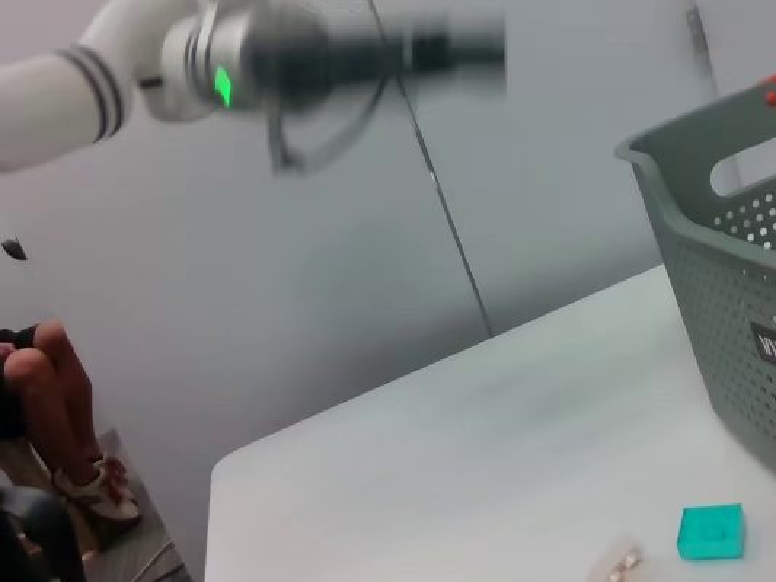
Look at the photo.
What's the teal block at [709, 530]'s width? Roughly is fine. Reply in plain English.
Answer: The teal block at [709, 530] measures 3 centimeters across.
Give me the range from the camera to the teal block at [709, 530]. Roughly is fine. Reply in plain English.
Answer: Along the camera's viewing axis, the teal block at [709, 530] is 49 centimeters out.
